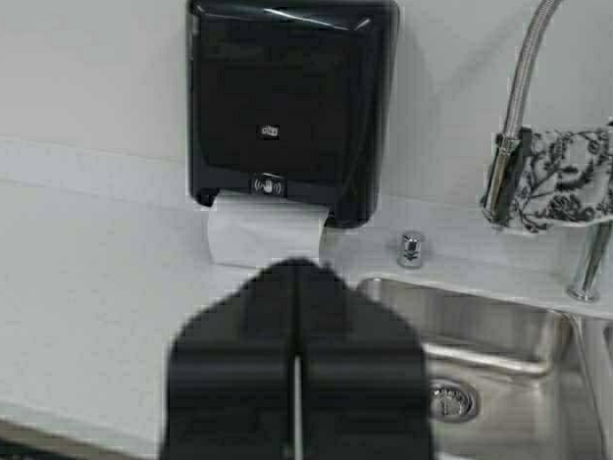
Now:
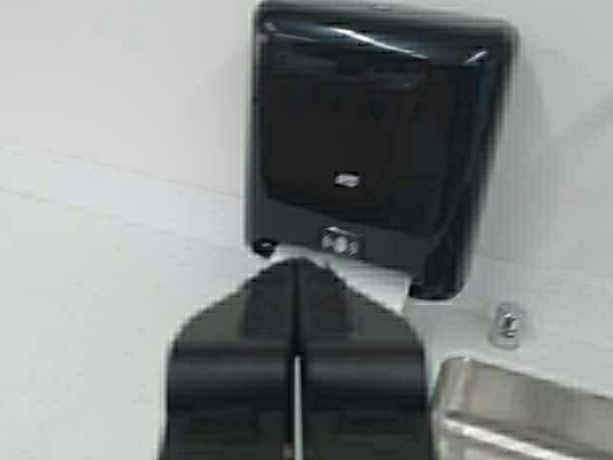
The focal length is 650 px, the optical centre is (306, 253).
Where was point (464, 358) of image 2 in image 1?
[376, 278]
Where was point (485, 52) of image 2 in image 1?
[369, 20]
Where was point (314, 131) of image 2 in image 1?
[241, 93]
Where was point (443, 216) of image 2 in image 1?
[349, 155]
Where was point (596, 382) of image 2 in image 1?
[484, 288]
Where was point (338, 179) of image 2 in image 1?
[261, 131]
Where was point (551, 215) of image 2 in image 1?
[440, 157]
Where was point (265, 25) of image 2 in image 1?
[195, 7]
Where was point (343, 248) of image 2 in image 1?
[271, 188]
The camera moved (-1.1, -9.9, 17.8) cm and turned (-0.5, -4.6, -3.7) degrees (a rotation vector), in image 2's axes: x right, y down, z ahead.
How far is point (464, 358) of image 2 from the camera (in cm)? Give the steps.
Same point in image 1: (376, 278)
Lens distortion: small
With the camera's turn undone = (376, 278) rotated by (0.5, 4.6, 3.7) degrees = (428, 279)
Parallax in y = 279 - 358 = -79 px
Pixels from centre = 279 - 253 = 26 px
Depth = (focal length · move down - pixels from centre · move ahead) / parallax = (650 · (-9.9) - 26 · 17.8) / (-79) = (-6435 - 462.8) / (-79) = -6897.8 / (-79) = 87.3 cm
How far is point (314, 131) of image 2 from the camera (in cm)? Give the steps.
Same point in image 1: (241, 93)
Lens distortion: small
With the camera's turn undone = (241, 93) rotated by (0.5, 4.6, 3.7) degrees = (304, 85)
Parallax in y = 85 - 131 = -46 px
Pixels from centre = 85 - 253 = -168 px
Depth = (focal length · move down - pixels from centre · move ahead) / parallax = (650 · (-9.9) - (-168) · 17.8) / (-46) = (-6435 - (-2990.4)) / (-46) = -3444.6 / (-46) = 74.9 cm
